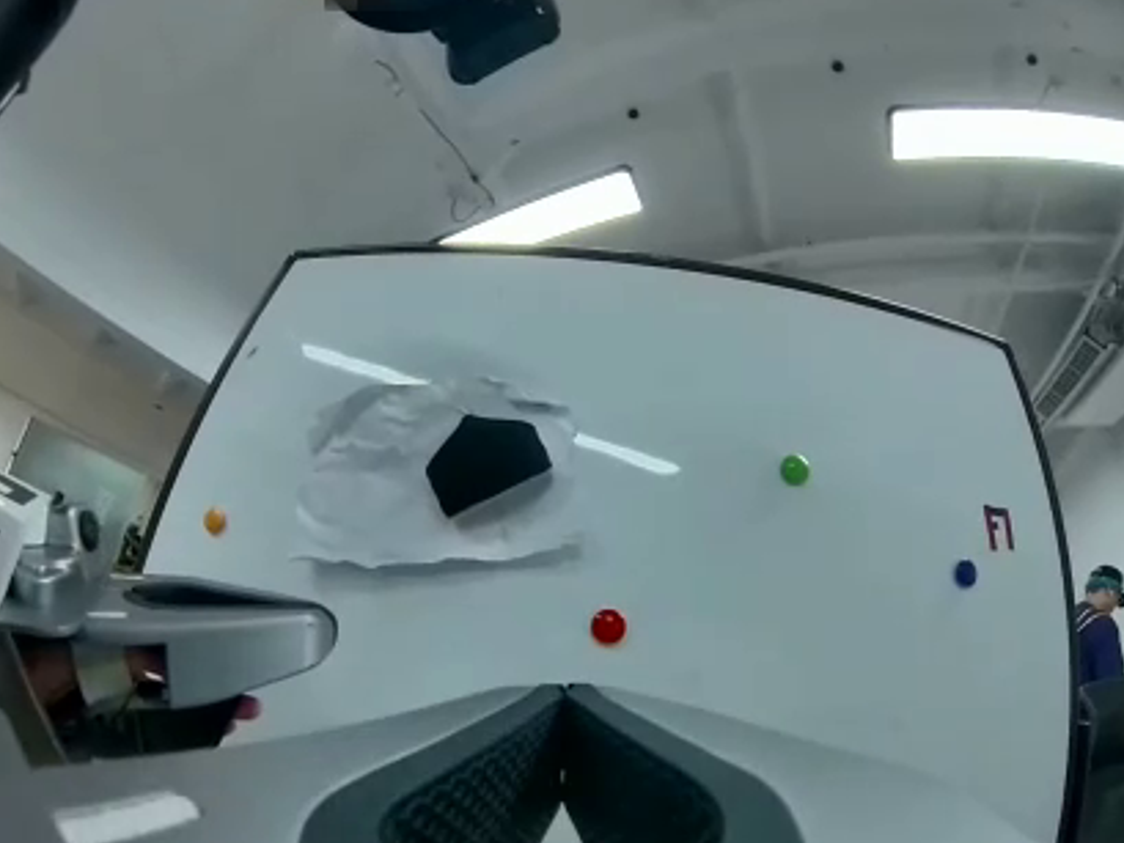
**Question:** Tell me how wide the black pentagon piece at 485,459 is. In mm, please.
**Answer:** 107 mm

